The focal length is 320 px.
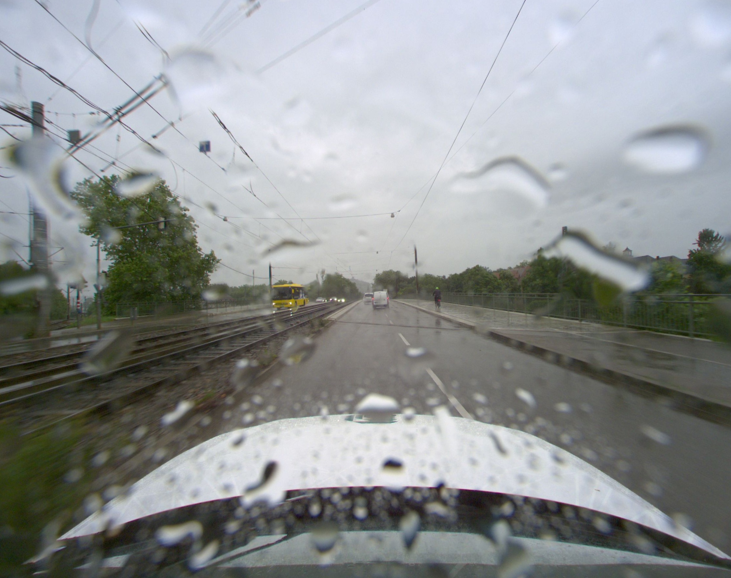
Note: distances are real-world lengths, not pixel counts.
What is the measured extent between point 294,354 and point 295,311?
82.9ft

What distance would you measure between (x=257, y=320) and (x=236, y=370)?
15532mm

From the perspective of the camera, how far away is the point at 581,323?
42.4 ft

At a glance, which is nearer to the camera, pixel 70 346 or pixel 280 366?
pixel 280 366

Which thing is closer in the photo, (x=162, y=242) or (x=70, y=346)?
(x=70, y=346)

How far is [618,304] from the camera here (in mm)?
12630

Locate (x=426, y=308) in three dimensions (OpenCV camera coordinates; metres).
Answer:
(5.37, 1.75, 27.99)

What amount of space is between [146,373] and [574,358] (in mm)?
9277

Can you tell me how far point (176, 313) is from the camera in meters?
33.7

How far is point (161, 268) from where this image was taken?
28375 millimetres

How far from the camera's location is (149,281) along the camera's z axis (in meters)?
28.3

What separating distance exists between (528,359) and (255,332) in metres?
10.5

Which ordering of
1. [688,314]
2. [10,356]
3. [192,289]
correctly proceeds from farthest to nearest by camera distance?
[192,289]
[688,314]
[10,356]

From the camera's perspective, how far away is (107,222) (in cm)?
3063

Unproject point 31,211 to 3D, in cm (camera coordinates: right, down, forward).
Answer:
(-1492, -337, 1414)

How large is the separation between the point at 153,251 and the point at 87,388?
28342 mm

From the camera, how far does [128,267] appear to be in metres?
27.3

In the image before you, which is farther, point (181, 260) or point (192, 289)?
point (192, 289)

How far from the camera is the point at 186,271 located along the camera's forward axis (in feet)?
106

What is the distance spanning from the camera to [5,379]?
21.6 ft

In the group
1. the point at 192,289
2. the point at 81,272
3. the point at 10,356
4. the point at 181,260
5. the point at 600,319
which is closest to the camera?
the point at 10,356

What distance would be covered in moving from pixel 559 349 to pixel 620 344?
1.67 metres

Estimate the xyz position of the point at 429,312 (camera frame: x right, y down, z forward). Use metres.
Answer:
(4.82, 1.76, 23.73)
